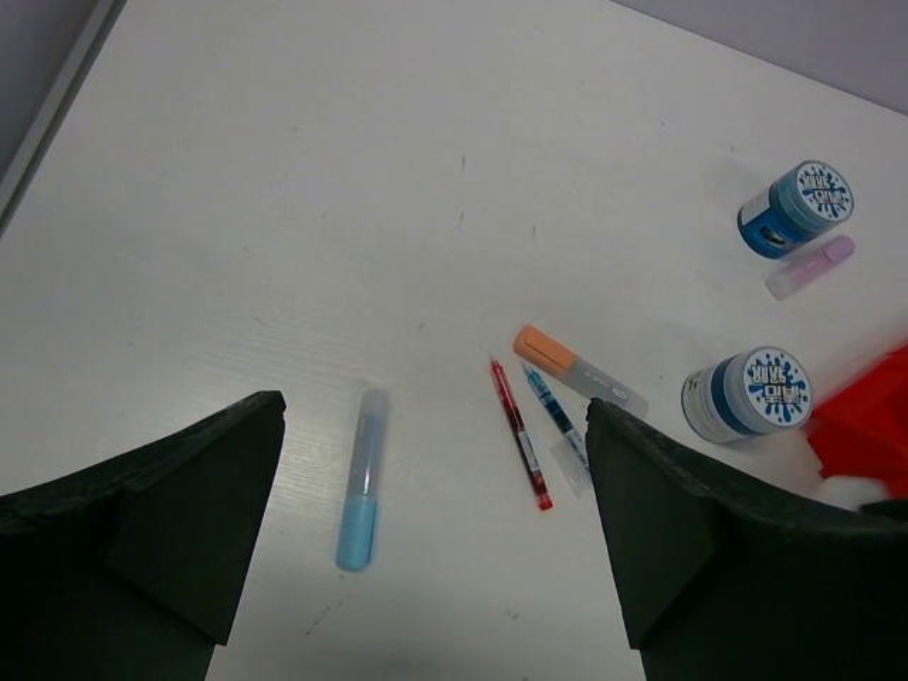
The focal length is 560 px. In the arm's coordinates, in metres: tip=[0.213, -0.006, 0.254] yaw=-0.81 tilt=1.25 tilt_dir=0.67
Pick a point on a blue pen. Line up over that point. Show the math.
Blue pen: at (361, 507)
Going straight down, the gripper lands at: (350, 491)
Offset right in the image: about 0.007 m
Offset up in the image: about -0.010 m
Image right, in the arm's axes = (cos(yaw), sin(yaw)) = (cos(-0.81), sin(-0.81)) = (0.689, -0.724)
Image up, in the arm's axes = (-sin(yaw), cos(yaw)) = (0.724, 0.689)
Move = offset right * image right + offset up * image up = 0.007 * (0.689, -0.724) + (-0.010) * (0.724, 0.689) = (-0.002, -0.012) m
Target = tip + move = (0.213, -0.006) + (-0.002, -0.012) = (0.211, -0.018) m
Length of the move = sqrt((-0.002)^2 + (-0.012)^2) = 0.012 m
Lined up to begin with (within 0.02 m)? 0.012 < 0.02, so yes
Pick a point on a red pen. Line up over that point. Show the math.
Red pen: at (500, 379)
Going straight down, the gripper lands at: (350, 491)
Offset right in the image: about 0.106 m
Offset up in the image: about 0.085 m
Image right, in the arm's axes = (cos(yaw), sin(yaw)) = (cos(-0.81), sin(-0.81)) = (0.689, -0.724)
Image up, in the arm's axes = (-sin(yaw), cos(yaw)) = (0.724, 0.689)
Move = offset right * image right + offset up * image up = 0.106 * (0.689, -0.724) + 0.085 * (0.724, 0.689) = (0.135, -0.018) m
Target = tip + move = (0.213, -0.006) + (0.135, -0.018) = (0.348, -0.024) m
Length of the move = sqrt(0.135^2 + (-0.018)^2) = 0.136 m
Lined up to begin with (within 0.02 m)? 0.136 >= 0.02, so no
